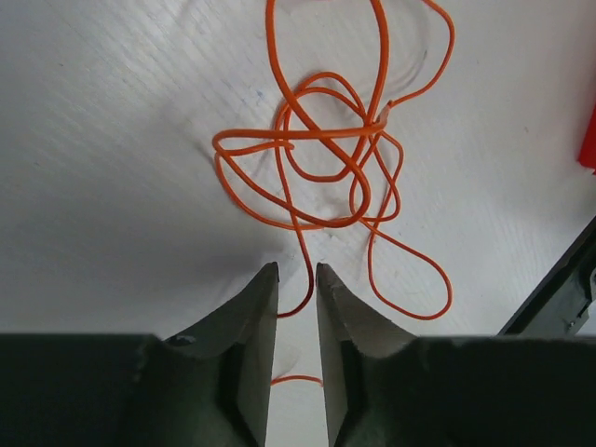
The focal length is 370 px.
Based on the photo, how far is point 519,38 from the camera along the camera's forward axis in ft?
0.584

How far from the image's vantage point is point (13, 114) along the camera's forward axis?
0.092m

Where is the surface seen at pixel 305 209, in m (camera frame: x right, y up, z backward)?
(0.002, 0.008, -0.153)

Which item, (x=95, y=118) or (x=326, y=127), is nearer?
(x=95, y=118)

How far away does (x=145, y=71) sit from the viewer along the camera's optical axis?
10.3 centimetres

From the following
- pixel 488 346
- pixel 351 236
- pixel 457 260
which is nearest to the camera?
pixel 488 346

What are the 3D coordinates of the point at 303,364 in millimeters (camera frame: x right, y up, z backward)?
(1, -72, -193)

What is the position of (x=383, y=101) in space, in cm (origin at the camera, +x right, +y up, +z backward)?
(3.4, 5.3, -15.2)

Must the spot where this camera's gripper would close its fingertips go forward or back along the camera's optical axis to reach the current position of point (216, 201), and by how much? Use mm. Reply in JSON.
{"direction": "back", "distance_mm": 19}

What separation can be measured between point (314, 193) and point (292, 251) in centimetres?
2.7

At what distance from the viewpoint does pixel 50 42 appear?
9.0 centimetres

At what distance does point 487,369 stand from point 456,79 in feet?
0.552

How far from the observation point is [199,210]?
0.421ft

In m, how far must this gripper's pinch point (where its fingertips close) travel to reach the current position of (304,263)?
0.016

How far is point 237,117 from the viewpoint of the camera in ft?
0.400

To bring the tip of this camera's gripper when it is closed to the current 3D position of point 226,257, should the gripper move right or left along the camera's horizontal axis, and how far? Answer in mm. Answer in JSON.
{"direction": "left", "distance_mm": 27}

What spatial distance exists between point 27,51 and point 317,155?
0.093 metres

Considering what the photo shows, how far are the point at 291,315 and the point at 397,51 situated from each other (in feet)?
0.402

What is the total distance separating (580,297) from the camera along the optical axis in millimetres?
386

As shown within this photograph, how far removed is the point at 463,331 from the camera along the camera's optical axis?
27.8cm

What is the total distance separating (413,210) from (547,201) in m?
0.144

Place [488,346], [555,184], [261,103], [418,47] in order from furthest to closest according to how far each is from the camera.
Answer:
[555,184] > [418,47] > [261,103] > [488,346]

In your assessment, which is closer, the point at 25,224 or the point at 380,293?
the point at 25,224

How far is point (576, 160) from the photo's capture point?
262mm

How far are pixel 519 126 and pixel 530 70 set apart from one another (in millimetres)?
30

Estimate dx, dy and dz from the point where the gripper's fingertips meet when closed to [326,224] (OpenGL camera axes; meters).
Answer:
(0.013, 0.019, -0.006)
